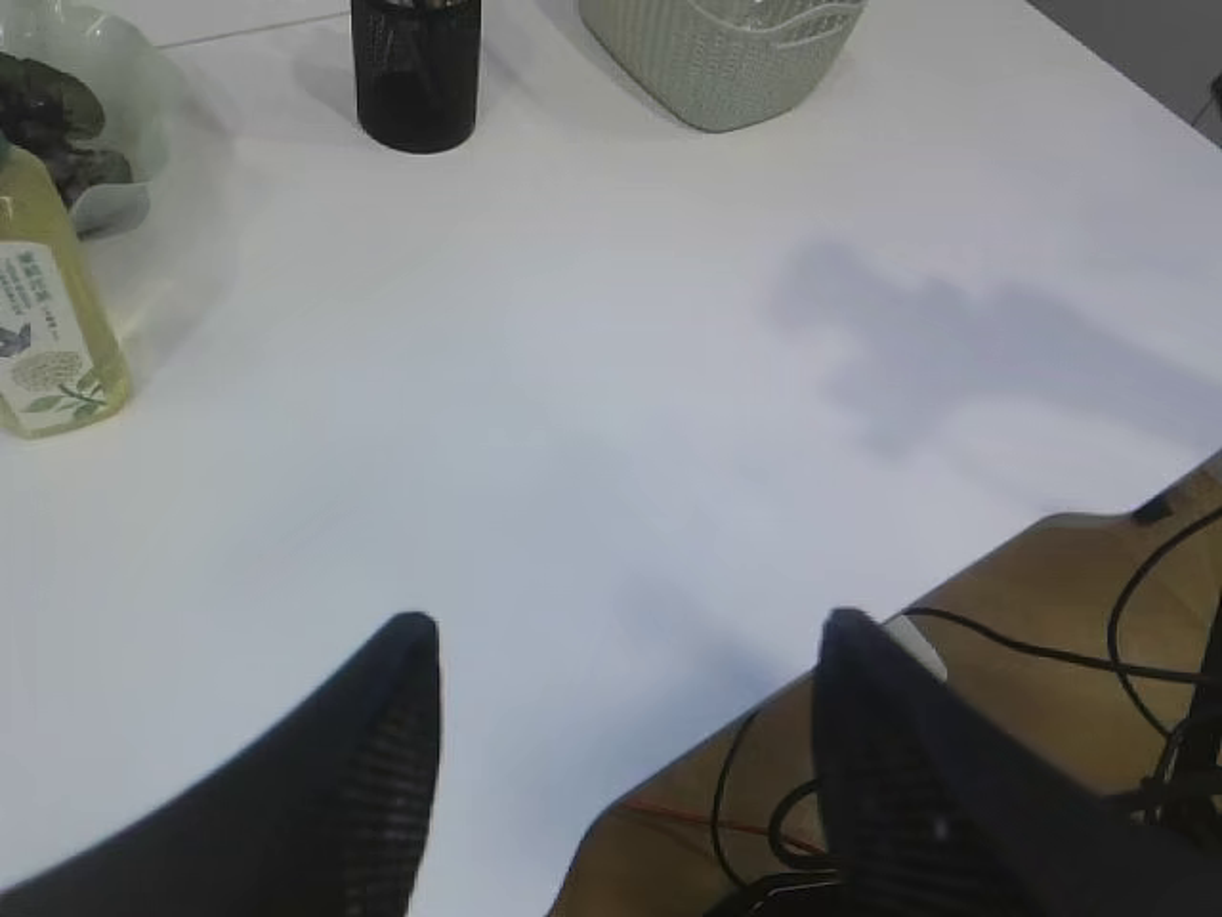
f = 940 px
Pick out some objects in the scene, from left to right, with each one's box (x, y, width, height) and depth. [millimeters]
1. yellow liquid bottle: [0, 136, 130, 301], 430 mm
2. clear plastic bowl: [0, 0, 178, 235], 566 mm
3. dark brown object: [0, 53, 134, 155], 520 mm
4. black mesh pen holder: [351, 0, 130, 153], 570 mm
5. gray plastic basket: [580, 0, 285, 132], 637 mm

